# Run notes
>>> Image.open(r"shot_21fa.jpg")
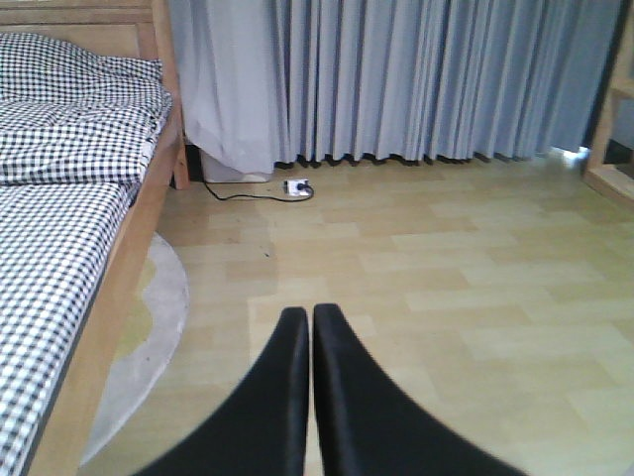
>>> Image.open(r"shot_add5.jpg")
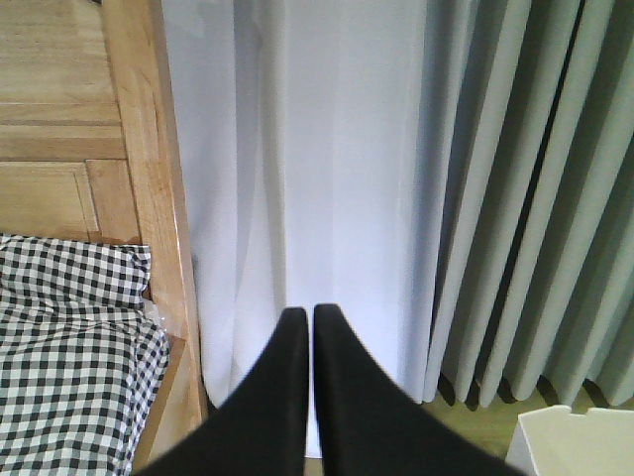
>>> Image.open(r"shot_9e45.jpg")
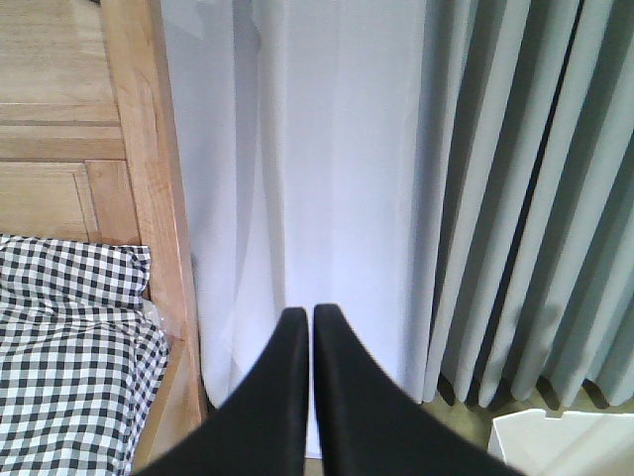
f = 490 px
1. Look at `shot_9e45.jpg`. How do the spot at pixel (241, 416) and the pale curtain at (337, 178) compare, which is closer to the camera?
the spot at pixel (241, 416)
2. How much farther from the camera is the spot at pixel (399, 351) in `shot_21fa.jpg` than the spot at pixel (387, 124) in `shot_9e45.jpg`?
0.60 m
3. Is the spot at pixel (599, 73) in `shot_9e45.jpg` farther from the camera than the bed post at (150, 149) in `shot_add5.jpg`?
yes
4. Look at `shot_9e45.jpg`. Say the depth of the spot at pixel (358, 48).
0.79 m
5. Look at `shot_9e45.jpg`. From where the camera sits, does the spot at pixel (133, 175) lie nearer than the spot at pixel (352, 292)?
yes
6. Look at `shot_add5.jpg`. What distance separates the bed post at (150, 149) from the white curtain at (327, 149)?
0.29 m
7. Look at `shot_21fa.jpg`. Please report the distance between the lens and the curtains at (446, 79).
2.41 m
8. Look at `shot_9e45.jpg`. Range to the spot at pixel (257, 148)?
0.88 m
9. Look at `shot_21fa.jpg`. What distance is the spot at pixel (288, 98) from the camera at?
2.38 m
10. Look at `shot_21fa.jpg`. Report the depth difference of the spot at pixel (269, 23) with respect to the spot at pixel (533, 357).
0.78 m
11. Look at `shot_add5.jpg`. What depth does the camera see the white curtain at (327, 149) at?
0.84 m
